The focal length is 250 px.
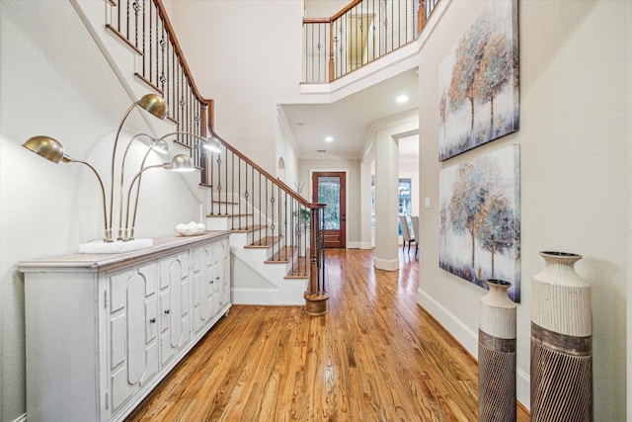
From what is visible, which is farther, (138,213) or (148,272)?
(138,213)

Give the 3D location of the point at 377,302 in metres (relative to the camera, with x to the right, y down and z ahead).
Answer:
(0.76, 1.14, 3.12)

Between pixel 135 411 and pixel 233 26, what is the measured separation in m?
5.32

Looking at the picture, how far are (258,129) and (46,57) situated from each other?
3.13m

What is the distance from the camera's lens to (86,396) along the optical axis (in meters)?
1.17

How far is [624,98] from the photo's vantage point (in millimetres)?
966

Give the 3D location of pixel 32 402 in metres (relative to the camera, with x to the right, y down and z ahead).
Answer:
(-1.35, 0.91, 1.20)

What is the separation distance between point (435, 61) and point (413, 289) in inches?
114

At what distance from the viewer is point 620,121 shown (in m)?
0.98

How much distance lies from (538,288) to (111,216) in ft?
7.39

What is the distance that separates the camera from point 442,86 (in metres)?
2.39

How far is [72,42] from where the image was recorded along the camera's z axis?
5.02 ft

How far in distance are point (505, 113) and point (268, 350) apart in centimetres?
240

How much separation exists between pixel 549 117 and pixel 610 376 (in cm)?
119

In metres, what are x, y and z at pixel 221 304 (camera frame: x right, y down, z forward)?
(-0.97, 0.96, 2.59)

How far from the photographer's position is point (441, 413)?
1.41 m

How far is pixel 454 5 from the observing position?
7.37 ft

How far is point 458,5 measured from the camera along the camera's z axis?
2178mm

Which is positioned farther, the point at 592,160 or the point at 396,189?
the point at 396,189

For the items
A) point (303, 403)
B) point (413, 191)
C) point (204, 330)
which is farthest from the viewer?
point (413, 191)

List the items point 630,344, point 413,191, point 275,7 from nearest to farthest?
point 630,344 → point 275,7 → point 413,191

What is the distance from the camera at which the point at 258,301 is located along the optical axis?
3.04 meters

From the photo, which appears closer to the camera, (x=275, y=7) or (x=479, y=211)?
(x=479, y=211)
